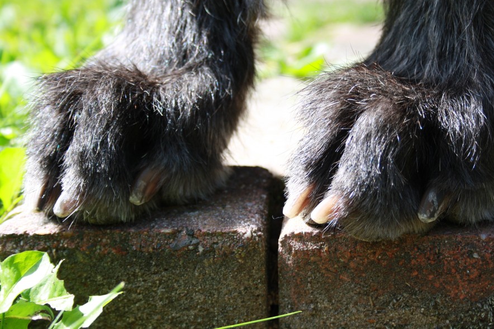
Along the viewing direction, how far away is the broad green leaf at (87, 311) in cm?
Answer:
30.6 centimeters
So how far away from us is the brick at (429, 273) in this picture in cm?
Answer:
33.3 centimeters
For this image, determine the depth of the spot at (61, 196). Give it in cm.
Answer:
33.2 centimeters
How far back from the lens is the spot at (464, 145) in cm?
Answer:
32.4 centimeters
If I'm looking through this camera, how far away is the spot at (134, 116) in cm?
Answer:
34.0 centimeters
Find out if the spot at (107, 161) is farther than 18 centimeters from the camera
Answer:
yes
